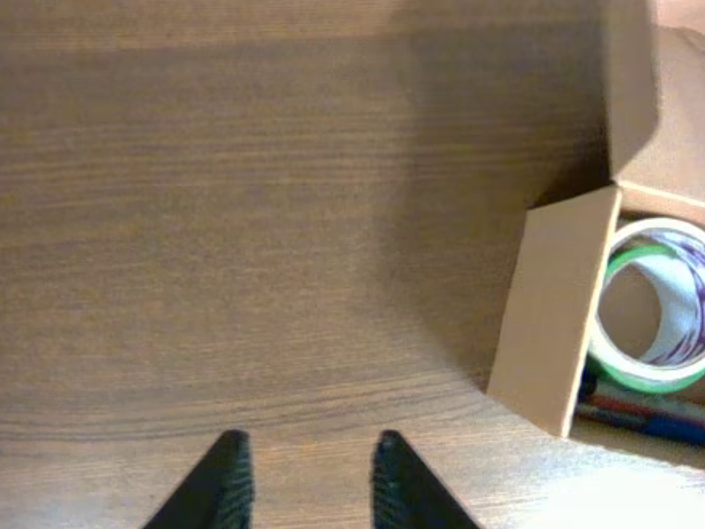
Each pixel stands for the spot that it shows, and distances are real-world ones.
- d(the spot at (604, 435), the spot at (104, 143)): 14.8 inches
- the spot at (295, 140) z-depth: 14.3 inches
- the spot at (63, 294) z-depth: 13.5 inches
- depth at the spot at (68, 281): 13.5 inches
